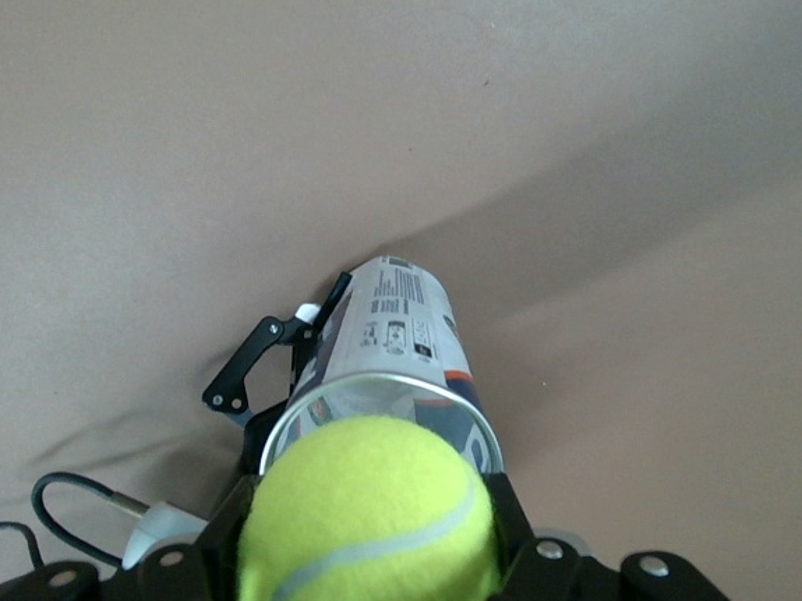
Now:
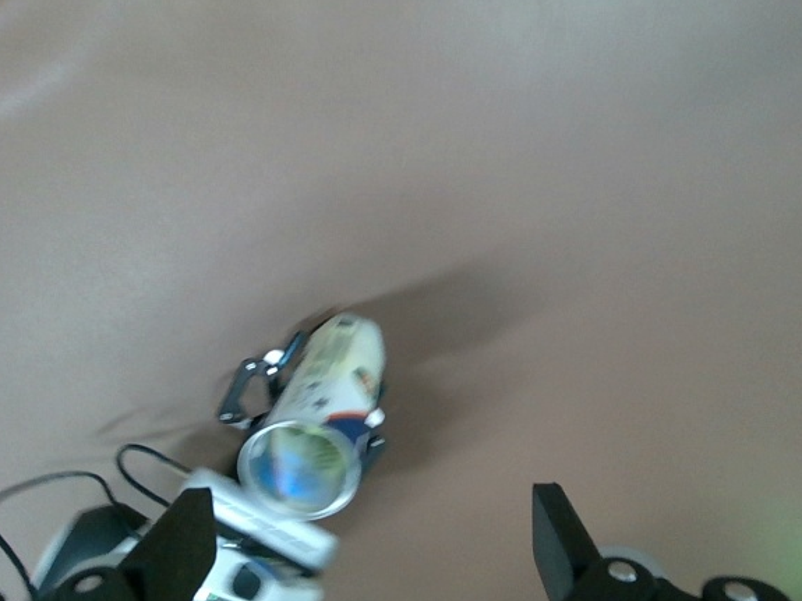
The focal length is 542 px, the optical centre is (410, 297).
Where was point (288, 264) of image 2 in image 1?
[306, 188]
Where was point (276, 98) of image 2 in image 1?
out of view
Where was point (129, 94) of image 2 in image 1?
out of view
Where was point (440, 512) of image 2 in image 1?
hidden
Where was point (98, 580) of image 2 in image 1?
on the gripper
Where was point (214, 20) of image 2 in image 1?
out of view
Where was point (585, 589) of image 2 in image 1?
on the gripper
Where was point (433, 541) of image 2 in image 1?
hidden
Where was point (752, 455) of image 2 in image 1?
out of view
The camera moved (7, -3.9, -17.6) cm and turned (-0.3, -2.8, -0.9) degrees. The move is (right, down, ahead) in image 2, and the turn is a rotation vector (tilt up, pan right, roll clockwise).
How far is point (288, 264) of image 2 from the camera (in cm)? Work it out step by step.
Same point in image 1: (306, 188)
Lens distortion: small
Corrected for the turn = (306, 188) rotated by (0.3, 2.8, 0.9) degrees = (335, 185)
Parallax in y = 185 - 264 = -79 px
Pixels from centre = 185 - 297 = -112 px
Depth = (focal length * move down - pixels from centre * move ahead) / parallax = (542 * (-3.9) - (-112) * (-17.6)) / (-79) = (-2113.8 - 1971.2) / (-79) = -4085 / (-79) = 51.7 cm
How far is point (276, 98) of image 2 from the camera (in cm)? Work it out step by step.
Same point in image 1: out of view, so can't triangulate
Depth ~ 47.1 cm
